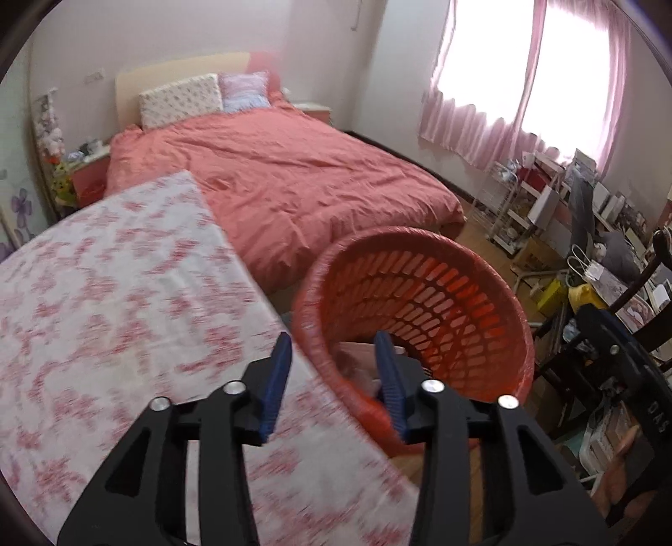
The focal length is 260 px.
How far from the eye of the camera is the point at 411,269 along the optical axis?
15.05 inches

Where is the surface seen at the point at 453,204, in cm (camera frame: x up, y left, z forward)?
(32.4, -55.5, 109.1)

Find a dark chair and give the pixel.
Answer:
(638, 281)

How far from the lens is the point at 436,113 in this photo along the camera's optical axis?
2010 millimetres

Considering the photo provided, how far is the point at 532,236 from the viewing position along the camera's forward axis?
1377 mm

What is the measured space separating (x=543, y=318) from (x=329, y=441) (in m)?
1.76

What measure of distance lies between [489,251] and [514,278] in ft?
0.94

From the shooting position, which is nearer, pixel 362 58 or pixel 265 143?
pixel 265 143

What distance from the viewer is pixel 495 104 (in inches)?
60.26

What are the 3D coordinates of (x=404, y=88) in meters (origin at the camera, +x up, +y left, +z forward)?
(1.981, -0.739, 2.173)

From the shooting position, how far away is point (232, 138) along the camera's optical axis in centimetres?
125.2

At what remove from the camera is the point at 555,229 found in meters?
1.25

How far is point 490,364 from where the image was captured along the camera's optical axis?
291mm

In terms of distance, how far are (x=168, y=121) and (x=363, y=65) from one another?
91.02 inches

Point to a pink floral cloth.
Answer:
(105, 315)

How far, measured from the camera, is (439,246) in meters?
0.34

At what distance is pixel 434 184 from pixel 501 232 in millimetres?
1069

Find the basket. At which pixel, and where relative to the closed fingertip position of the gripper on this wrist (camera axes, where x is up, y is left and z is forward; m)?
[420,234], offset (0.089, -0.118, 0.212)

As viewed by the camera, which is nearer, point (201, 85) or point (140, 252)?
point (140, 252)

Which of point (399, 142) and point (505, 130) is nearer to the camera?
point (505, 130)
